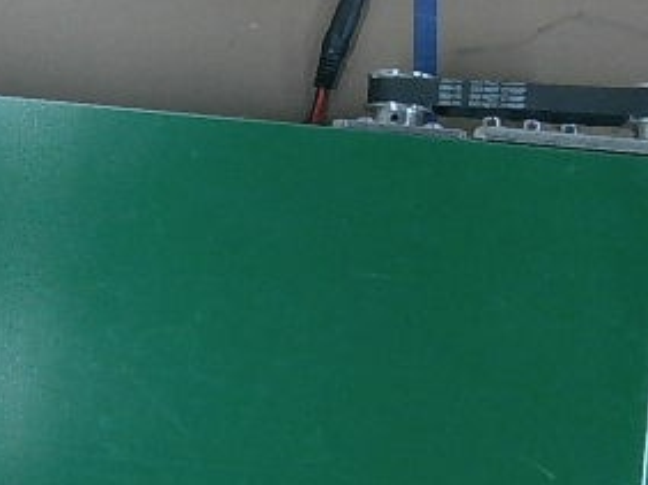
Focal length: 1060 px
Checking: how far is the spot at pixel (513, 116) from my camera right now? 40.3 cm
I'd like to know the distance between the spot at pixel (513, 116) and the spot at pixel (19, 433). 21.8 cm
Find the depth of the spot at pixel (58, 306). 38.6 cm
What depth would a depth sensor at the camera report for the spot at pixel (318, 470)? 38.2 cm
